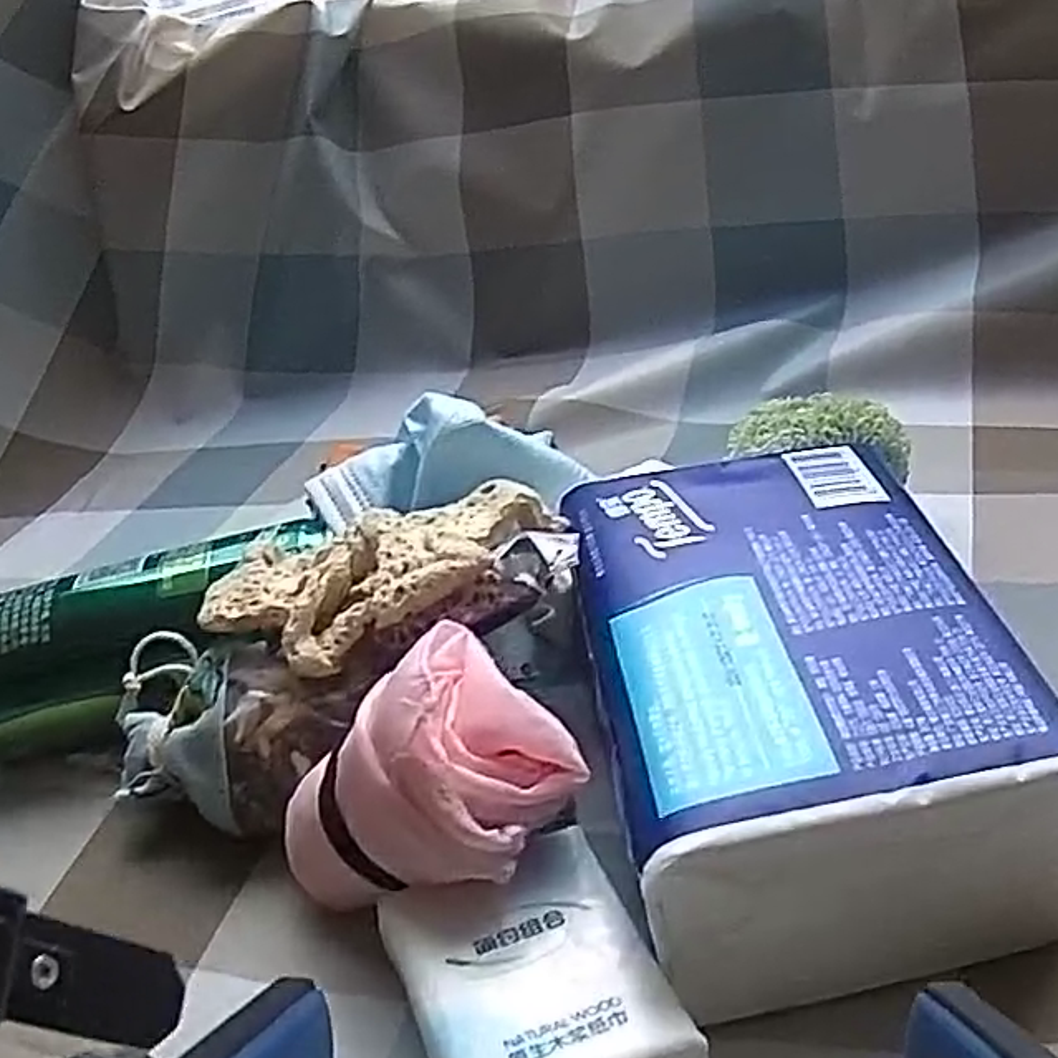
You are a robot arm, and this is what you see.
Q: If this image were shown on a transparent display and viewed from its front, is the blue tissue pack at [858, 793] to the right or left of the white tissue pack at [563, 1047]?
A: right
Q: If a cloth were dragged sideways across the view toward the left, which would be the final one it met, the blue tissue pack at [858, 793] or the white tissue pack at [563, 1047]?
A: the white tissue pack
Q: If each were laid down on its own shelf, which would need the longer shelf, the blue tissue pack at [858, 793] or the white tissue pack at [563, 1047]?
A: the blue tissue pack
